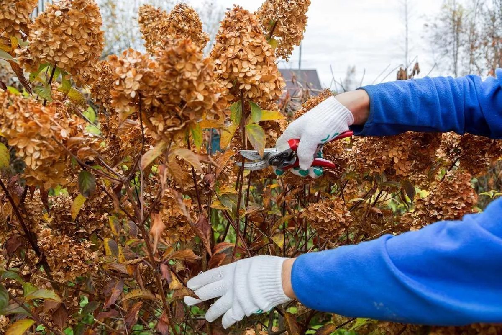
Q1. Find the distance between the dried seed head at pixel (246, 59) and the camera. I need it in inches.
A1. 42 inches

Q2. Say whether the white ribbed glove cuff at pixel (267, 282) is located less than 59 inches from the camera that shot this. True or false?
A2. true

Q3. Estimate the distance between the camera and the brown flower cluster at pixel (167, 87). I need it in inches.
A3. 37 inches

